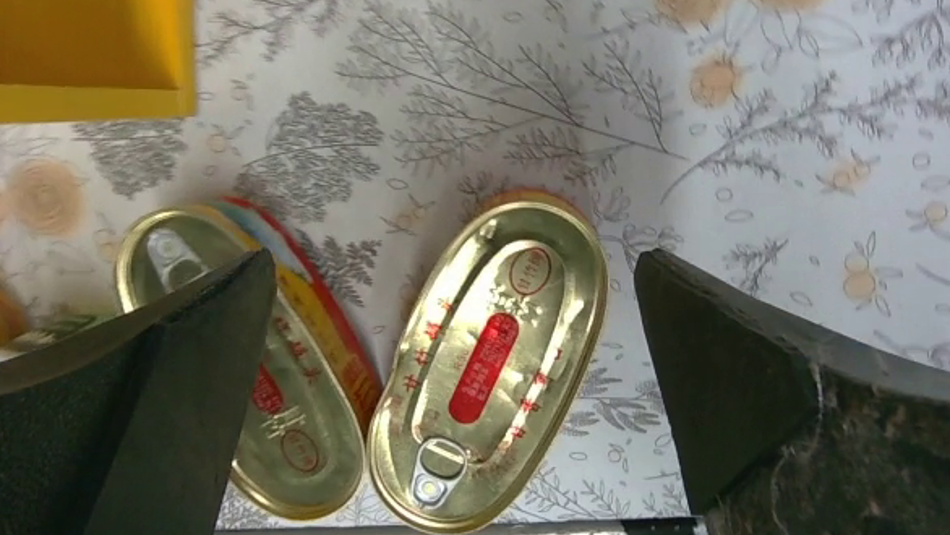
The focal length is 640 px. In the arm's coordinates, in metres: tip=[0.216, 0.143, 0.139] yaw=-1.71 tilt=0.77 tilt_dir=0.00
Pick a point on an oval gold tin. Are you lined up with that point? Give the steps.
Oval gold tin: pixel (297, 464)
Where the gripper would land if lowered straight down: (494, 207)
Offset right in the image ~ -0.084 m
Offset up in the image ~ -0.113 m
Image right, in the arm's axes = (cos(yaw), sin(yaw)) = (cos(-1.71), sin(-1.71)) = (-0.139, -0.990)
Image up, in the arm's axes = (-sin(yaw), cos(yaw)) = (0.990, -0.139)
Move = offset right * image right + offset up * image up = -0.084 * (-0.139, -0.990) + (-0.113) * (0.990, -0.139) = (-0.100, 0.099) m
New position = tip + move = (0.216, 0.143) + (-0.100, 0.099) = (0.116, 0.242) m
Length of the move = sqrt((-0.100)**2 + 0.099**2) = 0.141 m
Lined up (within 0.02 m)? 0.141 >= 0.02, so no
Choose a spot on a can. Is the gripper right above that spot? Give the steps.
Can: pixel (498, 341)
Where the gripper would land if lowered straight down: (494, 207)
Offset right in the image ~ 0.001 m
Offset up in the image ~ -0.053 m
Image right, in the arm's axes = (cos(yaw), sin(yaw)) = (cos(-1.71), sin(-1.71)) = (-0.139, -0.990)
Image up, in the arm's axes = (-sin(yaw), cos(yaw)) = (0.990, -0.139)
Move = offset right * image right + offset up * image up = 0.001 * (-0.139, -0.990) + (-0.053) * (0.990, -0.139) = (-0.053, 0.006) m
New position = tip + move = (0.216, 0.143) + (-0.053, 0.006) = (0.163, 0.149) m
Length of the move = sqrt((-0.053)**2 + 0.006**2) = 0.053 m
Lined up (within 0.02 m)? 0.053 >= 0.02, so no
